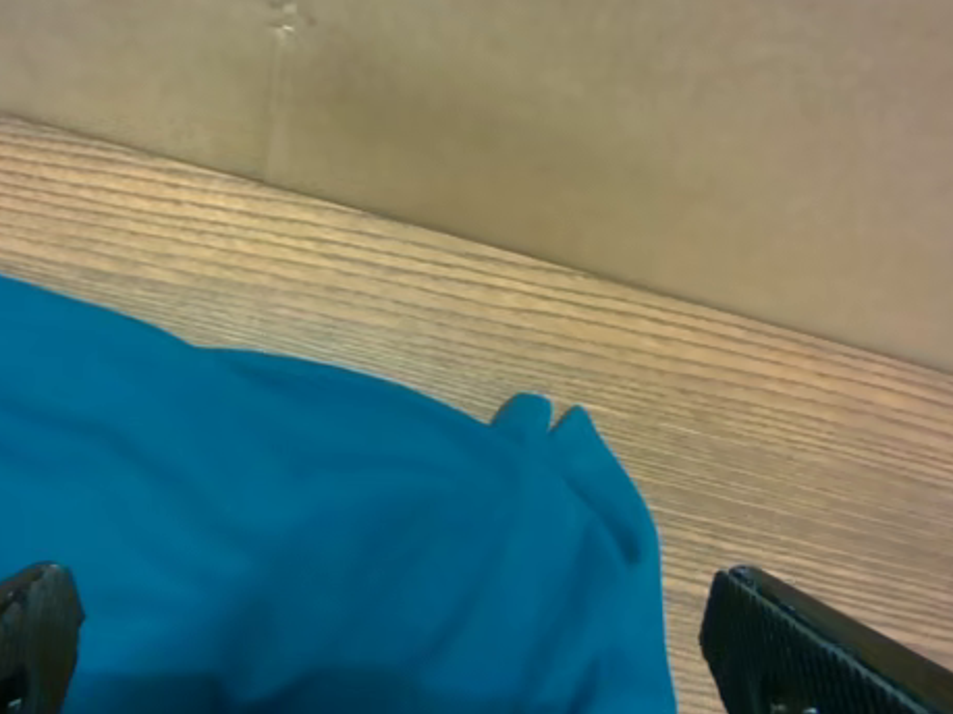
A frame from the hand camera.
The distance separating the blue fabric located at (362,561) from the fingertips is 207 mm.
